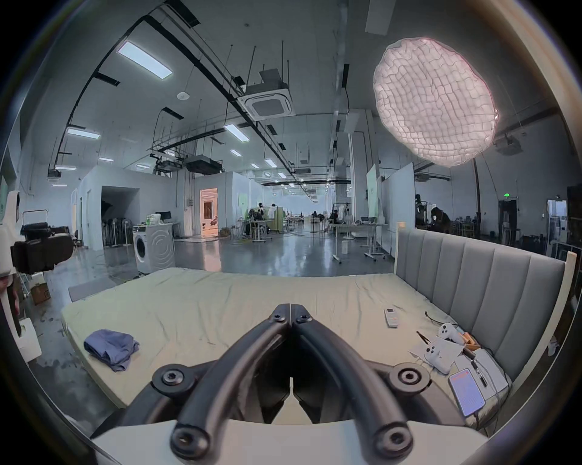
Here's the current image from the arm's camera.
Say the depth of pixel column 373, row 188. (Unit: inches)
Around 151.6in.
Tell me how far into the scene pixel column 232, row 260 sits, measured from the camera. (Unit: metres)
Around 3.556m.
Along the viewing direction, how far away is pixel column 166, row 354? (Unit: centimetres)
That's 37.5cm.
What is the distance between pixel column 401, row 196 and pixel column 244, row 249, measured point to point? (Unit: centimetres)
Around 406.7cm, point to point.
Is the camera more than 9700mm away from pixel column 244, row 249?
No.
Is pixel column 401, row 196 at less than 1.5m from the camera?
No.
